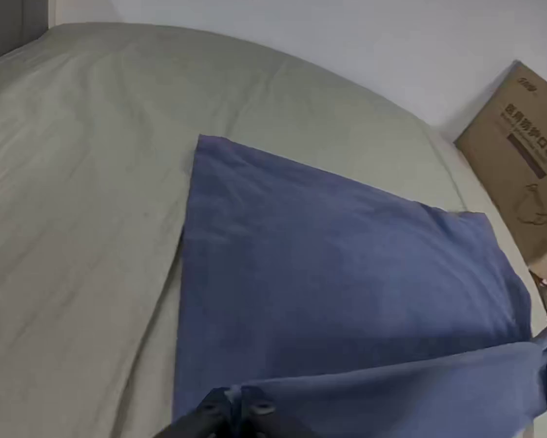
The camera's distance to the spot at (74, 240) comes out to 18 centimeters.
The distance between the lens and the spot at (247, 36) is 74 centimeters.
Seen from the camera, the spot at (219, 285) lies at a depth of 20 centimeters.
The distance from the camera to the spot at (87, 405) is 11 centimeters.
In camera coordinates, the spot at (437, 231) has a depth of 38 centimeters.
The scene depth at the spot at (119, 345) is 14 centimeters.
